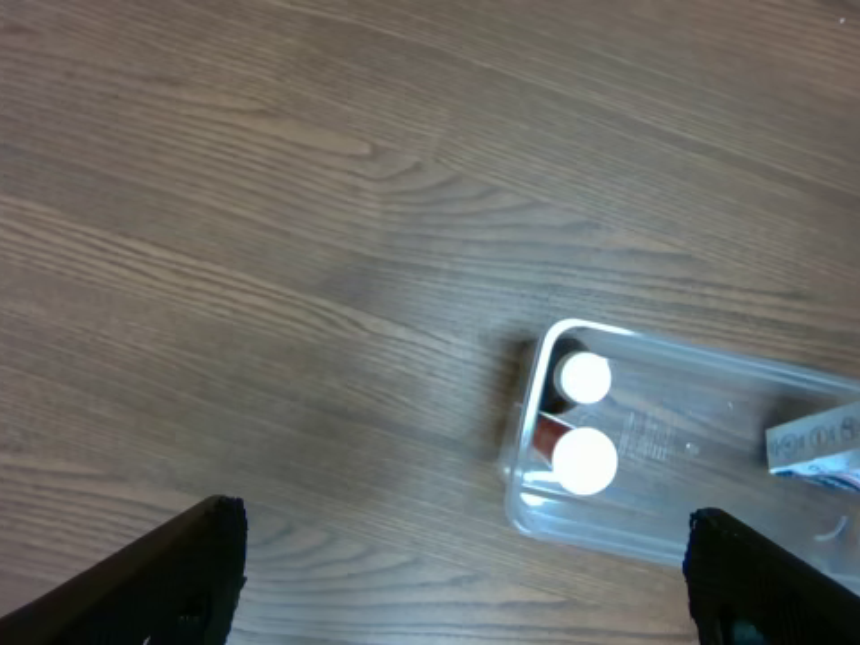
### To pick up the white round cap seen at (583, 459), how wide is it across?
3.4 cm

